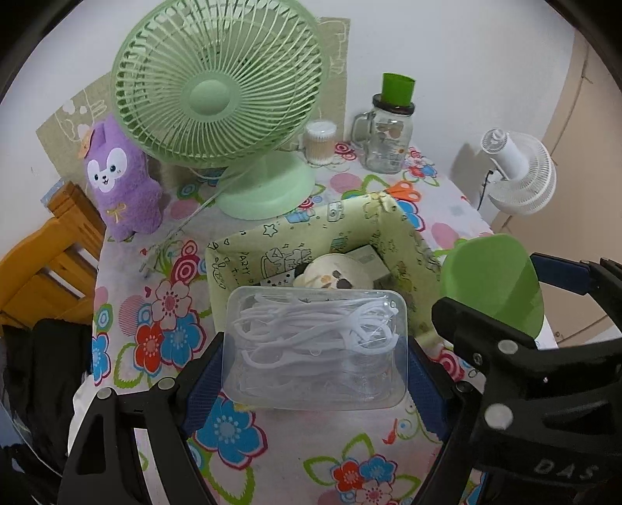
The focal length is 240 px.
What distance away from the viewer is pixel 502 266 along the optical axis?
102 mm

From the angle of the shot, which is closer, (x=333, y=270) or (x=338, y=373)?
(x=338, y=373)

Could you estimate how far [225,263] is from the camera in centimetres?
22.2

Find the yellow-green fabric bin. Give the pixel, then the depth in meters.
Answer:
(288, 249), 0.243 meters

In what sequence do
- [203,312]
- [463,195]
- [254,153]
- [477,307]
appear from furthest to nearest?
[463,195] → [203,312] → [254,153] → [477,307]

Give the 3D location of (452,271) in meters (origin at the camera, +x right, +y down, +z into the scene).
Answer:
(0.067, 0.000, 0.101)

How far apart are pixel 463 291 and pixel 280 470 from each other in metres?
0.243

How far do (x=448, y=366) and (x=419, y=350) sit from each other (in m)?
0.200

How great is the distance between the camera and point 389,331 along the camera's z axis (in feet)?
0.345

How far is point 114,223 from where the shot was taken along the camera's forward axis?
0.969 feet

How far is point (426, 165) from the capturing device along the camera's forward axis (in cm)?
43.0

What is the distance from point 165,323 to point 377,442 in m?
0.296

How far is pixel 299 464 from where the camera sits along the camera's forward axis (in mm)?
188

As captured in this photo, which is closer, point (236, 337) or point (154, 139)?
point (236, 337)

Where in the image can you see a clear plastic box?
[315, 350]

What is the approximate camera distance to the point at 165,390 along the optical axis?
0.211 ft

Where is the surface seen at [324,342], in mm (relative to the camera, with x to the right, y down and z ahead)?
(5, 33, 106)

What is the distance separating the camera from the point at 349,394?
102 mm

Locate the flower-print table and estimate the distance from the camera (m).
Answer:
[156, 311], 0.276 m

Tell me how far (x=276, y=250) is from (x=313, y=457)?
0.222 m
